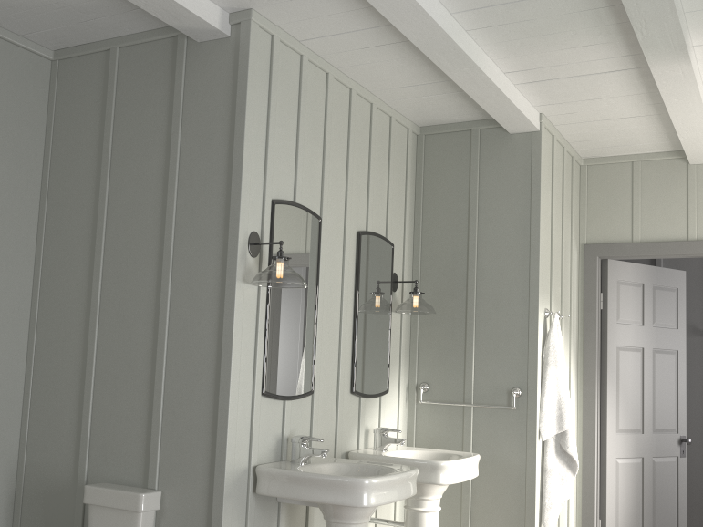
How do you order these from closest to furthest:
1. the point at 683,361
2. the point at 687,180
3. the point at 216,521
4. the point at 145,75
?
the point at 216,521
the point at 145,75
the point at 687,180
the point at 683,361

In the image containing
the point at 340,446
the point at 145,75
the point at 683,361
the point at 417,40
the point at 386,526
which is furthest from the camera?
the point at 683,361

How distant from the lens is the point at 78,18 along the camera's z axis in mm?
3531

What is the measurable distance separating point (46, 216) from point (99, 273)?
47cm

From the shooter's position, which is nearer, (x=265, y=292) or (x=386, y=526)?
(x=265, y=292)

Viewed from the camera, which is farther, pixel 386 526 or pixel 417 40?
pixel 386 526

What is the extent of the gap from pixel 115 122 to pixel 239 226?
90 centimetres

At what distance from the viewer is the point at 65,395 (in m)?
3.60

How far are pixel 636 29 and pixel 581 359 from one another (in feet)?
8.59

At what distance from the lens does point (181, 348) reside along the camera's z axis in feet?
10.9

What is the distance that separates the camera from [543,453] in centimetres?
450

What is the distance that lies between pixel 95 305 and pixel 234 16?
1.40 m

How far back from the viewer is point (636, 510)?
5.28 meters

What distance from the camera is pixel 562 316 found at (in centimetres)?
478

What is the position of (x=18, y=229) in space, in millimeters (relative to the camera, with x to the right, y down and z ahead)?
(-1542, -158, 3717)

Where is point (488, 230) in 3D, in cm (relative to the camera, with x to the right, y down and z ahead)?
(78, -19, 463)

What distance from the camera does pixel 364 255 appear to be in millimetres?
4210

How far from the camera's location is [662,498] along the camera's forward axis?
5.43 meters

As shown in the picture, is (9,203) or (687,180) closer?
(9,203)

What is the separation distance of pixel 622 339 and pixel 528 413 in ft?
4.30

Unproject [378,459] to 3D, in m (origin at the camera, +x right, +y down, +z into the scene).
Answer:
(0.13, 0.95, 3.88)

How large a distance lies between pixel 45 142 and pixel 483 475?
2.88 metres

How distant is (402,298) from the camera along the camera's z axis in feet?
15.3
